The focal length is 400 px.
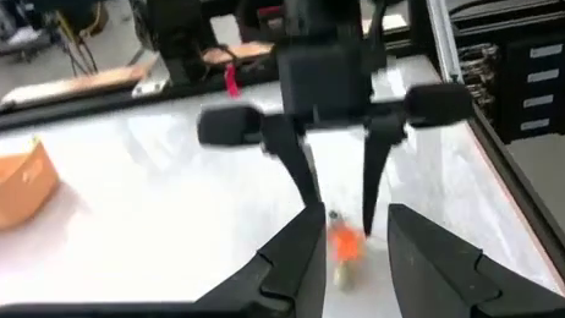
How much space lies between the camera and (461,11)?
59.1cm

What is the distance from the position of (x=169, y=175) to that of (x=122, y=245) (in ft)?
0.323

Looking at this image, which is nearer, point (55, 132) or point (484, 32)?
point (484, 32)

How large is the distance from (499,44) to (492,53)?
0.58 inches

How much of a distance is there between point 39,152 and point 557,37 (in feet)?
2.209

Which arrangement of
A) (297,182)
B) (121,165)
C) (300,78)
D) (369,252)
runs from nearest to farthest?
1. (300,78)
2. (297,182)
3. (369,252)
4. (121,165)

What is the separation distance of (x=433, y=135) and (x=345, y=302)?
8.30 inches

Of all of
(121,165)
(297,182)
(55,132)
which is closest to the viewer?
(297,182)

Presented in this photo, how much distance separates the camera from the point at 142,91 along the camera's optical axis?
61.7cm

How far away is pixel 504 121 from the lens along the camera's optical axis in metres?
0.590

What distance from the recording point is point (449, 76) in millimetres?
469

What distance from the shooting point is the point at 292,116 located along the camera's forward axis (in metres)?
0.270

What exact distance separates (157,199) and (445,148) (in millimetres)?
305

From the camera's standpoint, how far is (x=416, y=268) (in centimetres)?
8.0

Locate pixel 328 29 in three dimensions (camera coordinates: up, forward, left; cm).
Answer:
(8.5, 25.7, -3.0)

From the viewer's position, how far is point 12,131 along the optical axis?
0.650 meters

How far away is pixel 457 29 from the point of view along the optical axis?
546 mm

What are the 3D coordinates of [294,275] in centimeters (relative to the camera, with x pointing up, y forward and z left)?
(-1.9, 6.6, -0.2)

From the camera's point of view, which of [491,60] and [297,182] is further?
[491,60]

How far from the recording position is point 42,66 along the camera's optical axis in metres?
3.575

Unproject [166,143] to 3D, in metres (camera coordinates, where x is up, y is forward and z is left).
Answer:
(0.020, 0.518, 0.145)

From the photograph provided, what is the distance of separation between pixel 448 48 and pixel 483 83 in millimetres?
143
